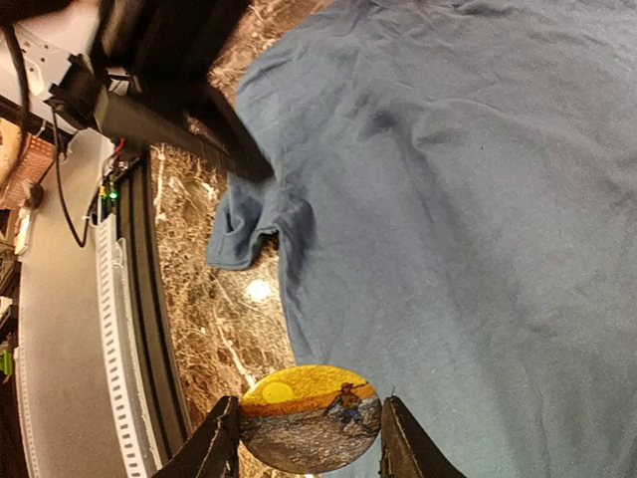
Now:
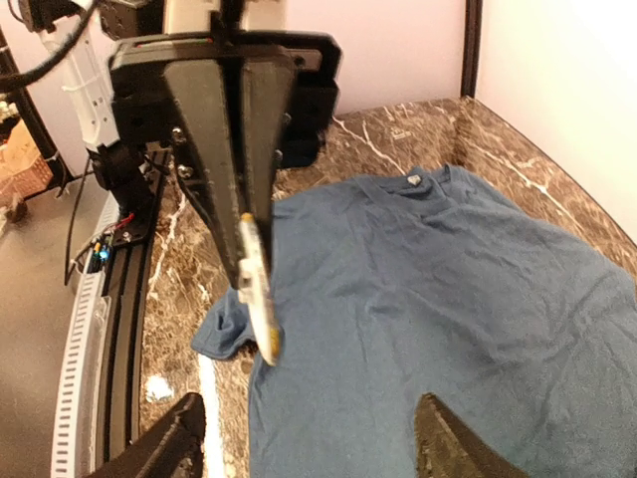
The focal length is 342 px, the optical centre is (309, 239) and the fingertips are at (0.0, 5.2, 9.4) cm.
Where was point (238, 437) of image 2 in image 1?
[284, 368]
